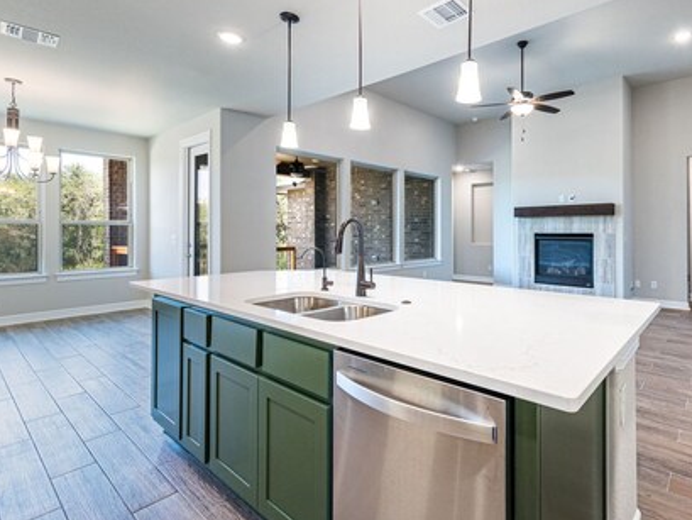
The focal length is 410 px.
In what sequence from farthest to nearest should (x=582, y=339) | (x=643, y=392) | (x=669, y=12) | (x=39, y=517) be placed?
(x=669, y=12) → (x=643, y=392) → (x=39, y=517) → (x=582, y=339)

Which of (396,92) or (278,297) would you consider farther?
(396,92)

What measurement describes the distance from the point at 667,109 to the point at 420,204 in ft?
13.8

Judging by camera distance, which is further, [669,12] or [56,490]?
[669,12]

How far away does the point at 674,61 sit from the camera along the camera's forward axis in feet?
14.5

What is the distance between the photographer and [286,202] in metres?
7.22

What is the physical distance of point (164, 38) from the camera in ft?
10.7

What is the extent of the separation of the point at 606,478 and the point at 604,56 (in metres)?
5.06

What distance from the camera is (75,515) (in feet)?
6.93

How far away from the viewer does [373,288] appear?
2.36 meters

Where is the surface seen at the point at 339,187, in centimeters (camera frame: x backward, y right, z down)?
(-625, -3, -111)

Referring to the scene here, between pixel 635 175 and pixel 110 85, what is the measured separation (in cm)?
669

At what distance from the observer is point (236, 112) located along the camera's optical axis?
504cm

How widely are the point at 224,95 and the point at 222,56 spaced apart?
1041mm

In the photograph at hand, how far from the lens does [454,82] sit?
18.3 ft

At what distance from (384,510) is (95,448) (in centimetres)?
211

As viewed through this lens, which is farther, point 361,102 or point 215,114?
point 215,114

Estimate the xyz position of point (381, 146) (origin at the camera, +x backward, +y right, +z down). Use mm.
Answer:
(-6646, 639, -1864)

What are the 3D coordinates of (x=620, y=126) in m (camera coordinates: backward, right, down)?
(-4.99, 3.79, -1.85)

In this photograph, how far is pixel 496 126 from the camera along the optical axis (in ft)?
23.9

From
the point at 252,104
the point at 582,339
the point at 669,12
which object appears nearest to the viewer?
the point at 582,339

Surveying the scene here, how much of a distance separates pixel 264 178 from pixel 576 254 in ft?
14.6

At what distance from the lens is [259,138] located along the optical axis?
524cm
